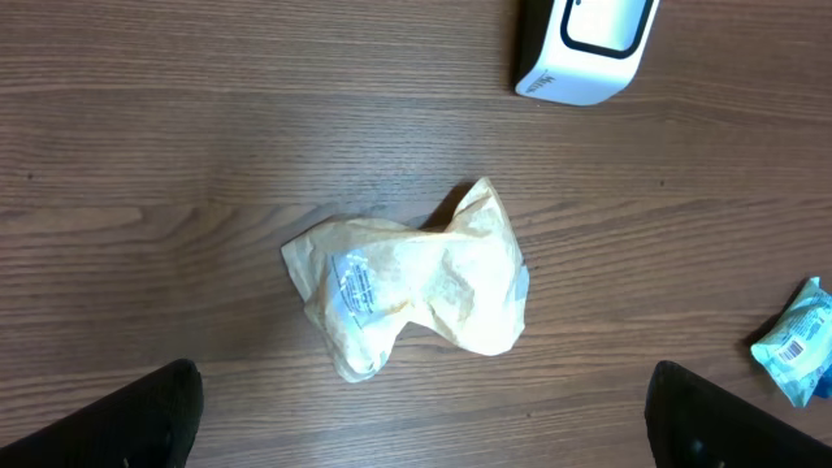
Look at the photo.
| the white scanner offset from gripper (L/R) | Right 12.6 centimetres |
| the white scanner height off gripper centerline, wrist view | Up 6.9 centimetres |
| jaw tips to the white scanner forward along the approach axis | 28.9 centimetres |
